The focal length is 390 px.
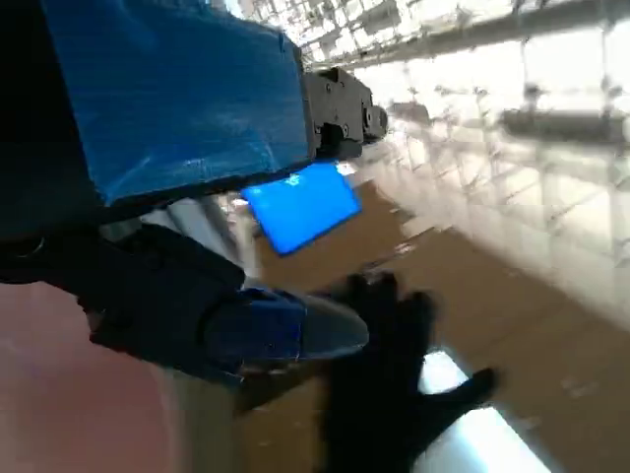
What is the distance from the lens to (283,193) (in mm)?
1409

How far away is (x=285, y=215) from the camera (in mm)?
1426

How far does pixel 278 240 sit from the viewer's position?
4.712 feet

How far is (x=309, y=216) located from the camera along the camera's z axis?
1.453 m

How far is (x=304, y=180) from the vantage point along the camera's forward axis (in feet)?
4.663

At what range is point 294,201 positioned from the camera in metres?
1.426
